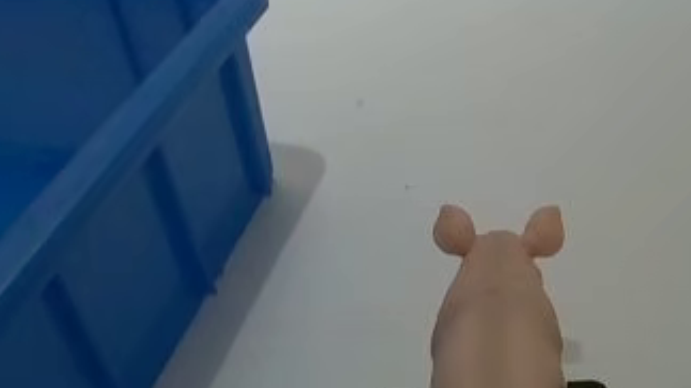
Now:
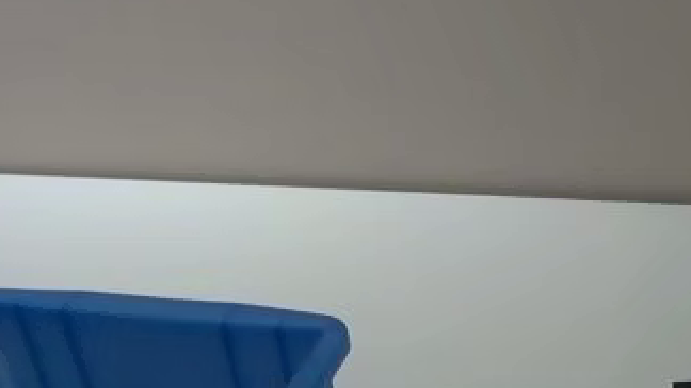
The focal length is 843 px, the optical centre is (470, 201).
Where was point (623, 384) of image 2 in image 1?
[604, 81]
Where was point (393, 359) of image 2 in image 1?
[332, 60]
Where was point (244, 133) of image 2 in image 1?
out of view
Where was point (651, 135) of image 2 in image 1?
out of view
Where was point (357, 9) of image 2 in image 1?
out of view
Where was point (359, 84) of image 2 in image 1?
out of view
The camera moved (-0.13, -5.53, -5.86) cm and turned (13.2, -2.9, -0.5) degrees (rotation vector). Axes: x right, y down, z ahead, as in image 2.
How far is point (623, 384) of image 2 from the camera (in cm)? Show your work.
Same point in image 1: (604, 81)
Lens distortion: small
Without the rotation = (604, 81) rotated by (-13.2, 2.9, 0.5) degrees = (648, 277)
Parallax in y = 277 - 384 = -107 px
Pixels from centre = 277 - 201 = 76 px
Depth = (focal length · move down - pixels from centre · move ahead) / parallax = (843 · (-5.53) - 76 · (-5.86)) / (-107) = (-4661.79 - (-445.36)) / (-107) = -4216.43 / (-107) = 39.4 cm
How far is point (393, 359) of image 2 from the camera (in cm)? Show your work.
Same point in image 1: (332, 60)
Lens distortion: small
Without the rotation = (332, 60) rotated by (-13.2, 2.9, 0.5) degrees = (377, 255)
Parallax in y = 255 - 359 = -104 px
Pixels from centre = 255 - 201 = 54 px
Depth = (focal length · move down - pixels from centre · move ahead) / parallax = (843 · (-5.53) - 54 · (-5.86)) / (-104) = (-4661.79 - (-316.44)) / (-104) = -4345.35 / (-104) = 41.8 cm
